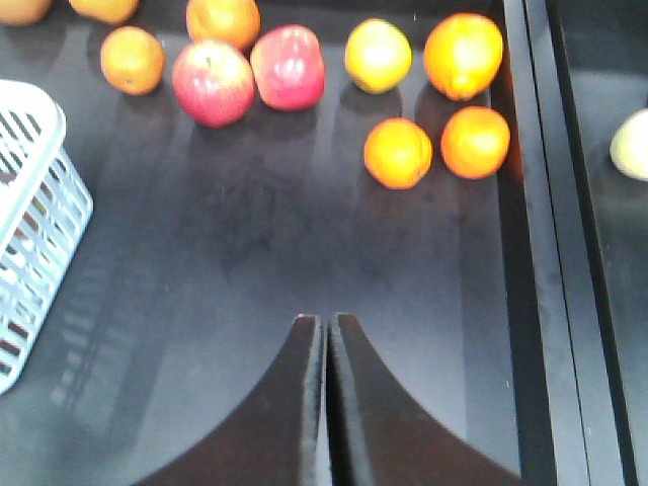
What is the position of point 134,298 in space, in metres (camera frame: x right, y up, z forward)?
(-0.198, -0.067, 0.508)

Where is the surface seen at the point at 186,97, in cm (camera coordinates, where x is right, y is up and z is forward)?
(-16.1, 15.1, 56.4)

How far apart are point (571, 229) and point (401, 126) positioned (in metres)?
0.196

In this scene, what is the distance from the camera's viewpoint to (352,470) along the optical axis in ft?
0.212

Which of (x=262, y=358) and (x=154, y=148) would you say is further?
(x=154, y=148)

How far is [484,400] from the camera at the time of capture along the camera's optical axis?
0.466m

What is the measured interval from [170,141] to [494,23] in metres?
0.440

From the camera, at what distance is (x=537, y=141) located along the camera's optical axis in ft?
1.741

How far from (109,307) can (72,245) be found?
0.077m

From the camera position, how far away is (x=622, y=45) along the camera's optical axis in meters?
0.694

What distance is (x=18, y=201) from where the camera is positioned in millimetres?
395

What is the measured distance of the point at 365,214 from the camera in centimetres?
56.1

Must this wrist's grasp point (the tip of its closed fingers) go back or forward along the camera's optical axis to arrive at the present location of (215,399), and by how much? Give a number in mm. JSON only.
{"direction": "forward", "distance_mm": 342}

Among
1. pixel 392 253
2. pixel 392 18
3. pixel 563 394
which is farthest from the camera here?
pixel 392 18

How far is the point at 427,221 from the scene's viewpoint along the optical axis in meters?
0.556

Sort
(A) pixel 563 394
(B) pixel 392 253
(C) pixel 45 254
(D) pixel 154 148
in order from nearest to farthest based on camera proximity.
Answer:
(A) pixel 563 394, (C) pixel 45 254, (B) pixel 392 253, (D) pixel 154 148

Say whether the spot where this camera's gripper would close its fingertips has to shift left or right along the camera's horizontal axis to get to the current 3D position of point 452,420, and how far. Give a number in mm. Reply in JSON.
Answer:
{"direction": "right", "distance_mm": 109}

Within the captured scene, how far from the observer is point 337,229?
1.807 ft

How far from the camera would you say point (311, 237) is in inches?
21.48

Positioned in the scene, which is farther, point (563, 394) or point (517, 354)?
point (517, 354)

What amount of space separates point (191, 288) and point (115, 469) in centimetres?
17.2

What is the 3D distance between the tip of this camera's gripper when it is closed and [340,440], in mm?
33

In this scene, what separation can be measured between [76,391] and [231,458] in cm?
47.1

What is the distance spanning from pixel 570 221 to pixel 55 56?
2.201 feet

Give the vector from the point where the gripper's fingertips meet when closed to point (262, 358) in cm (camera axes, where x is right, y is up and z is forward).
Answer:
(-6.5, -9.2, 36.1)

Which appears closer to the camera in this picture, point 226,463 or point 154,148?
point 226,463

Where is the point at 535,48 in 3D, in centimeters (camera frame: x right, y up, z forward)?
(24.2, 21.8, 60.0)
